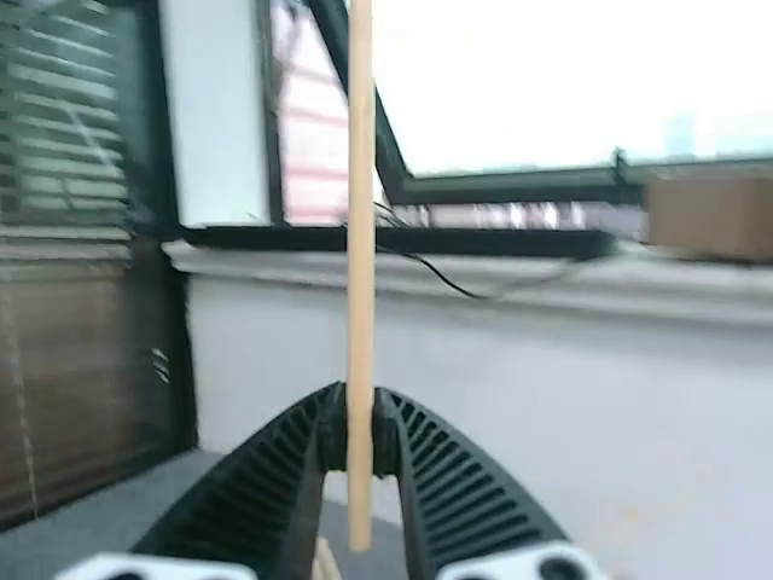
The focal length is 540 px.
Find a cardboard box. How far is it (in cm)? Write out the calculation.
Position in the image: (709, 214)
Edges: (709, 172), (709, 257)
Size in pixels = 257 − 172 = 85 px
True size ≈ 5.6 cm
Depth = focal length × true size / size in pixels = 540 × 5.6 / 85 = 35.6 cm
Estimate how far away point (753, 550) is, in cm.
37.3
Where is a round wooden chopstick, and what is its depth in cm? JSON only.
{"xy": [360, 440], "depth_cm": 12.4}
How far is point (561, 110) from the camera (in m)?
0.690
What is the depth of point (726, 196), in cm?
35.5
